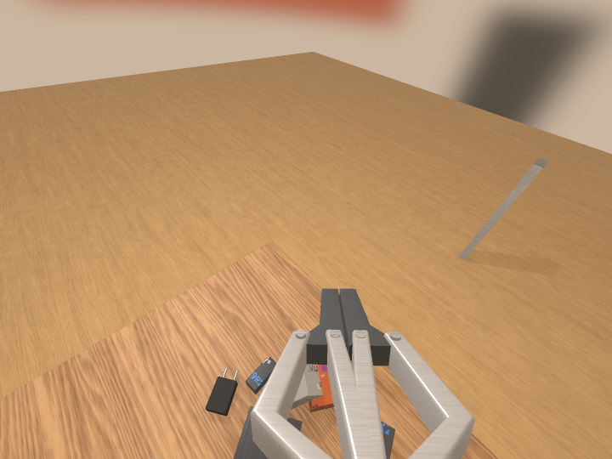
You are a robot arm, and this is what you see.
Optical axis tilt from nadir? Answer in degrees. 44
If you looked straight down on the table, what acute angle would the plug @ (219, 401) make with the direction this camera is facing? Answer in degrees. 7
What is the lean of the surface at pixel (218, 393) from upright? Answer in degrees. 89
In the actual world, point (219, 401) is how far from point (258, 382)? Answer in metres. 0.063
